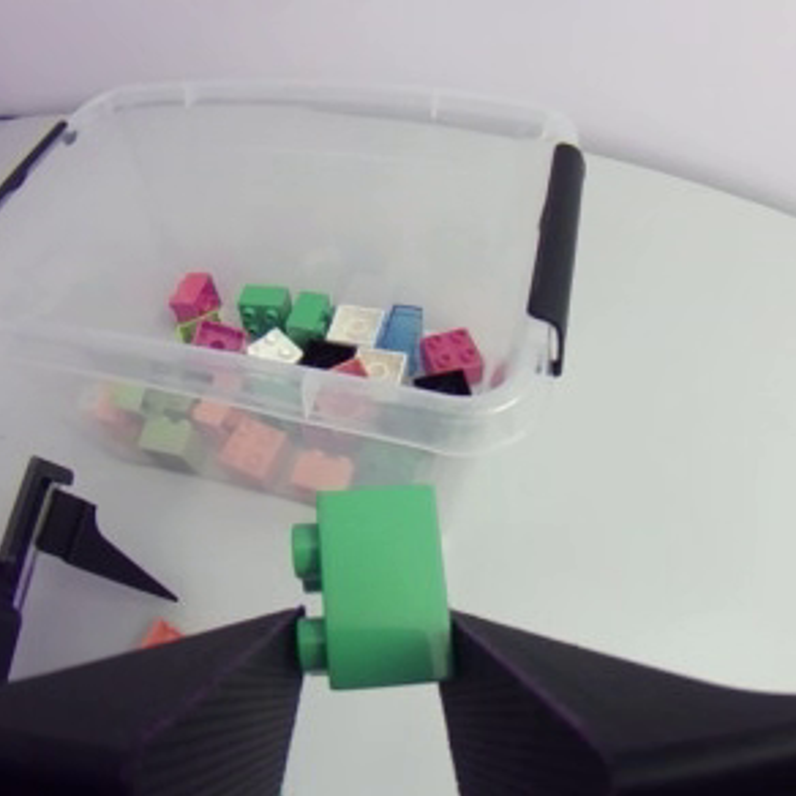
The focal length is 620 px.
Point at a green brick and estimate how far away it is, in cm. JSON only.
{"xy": [377, 641], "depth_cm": 9.8}
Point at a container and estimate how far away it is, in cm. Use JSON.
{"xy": [369, 194], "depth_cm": 32.4}
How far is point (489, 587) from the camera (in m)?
0.333
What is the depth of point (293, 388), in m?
0.191
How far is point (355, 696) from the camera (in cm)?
31.1
